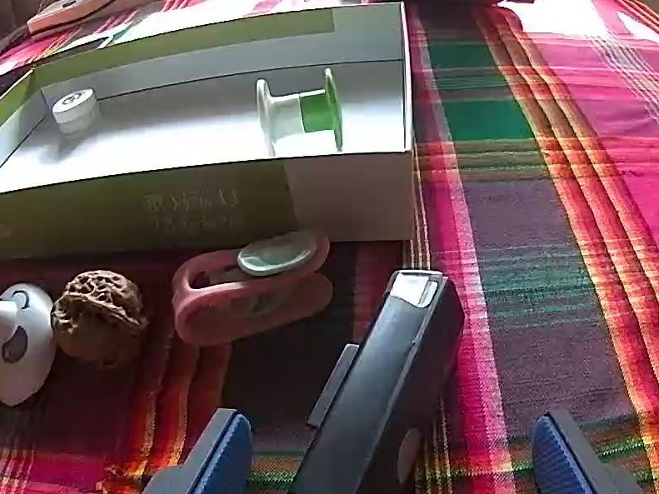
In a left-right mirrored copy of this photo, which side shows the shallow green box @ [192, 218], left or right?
Right.
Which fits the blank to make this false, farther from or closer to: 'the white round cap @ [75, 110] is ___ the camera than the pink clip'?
Closer to.
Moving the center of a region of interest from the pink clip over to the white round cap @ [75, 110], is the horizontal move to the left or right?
Left.
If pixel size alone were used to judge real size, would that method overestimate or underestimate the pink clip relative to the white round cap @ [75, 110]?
Overestimate.
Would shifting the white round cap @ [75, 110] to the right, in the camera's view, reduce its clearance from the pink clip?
Yes.
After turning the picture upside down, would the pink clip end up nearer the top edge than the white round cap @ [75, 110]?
Yes.
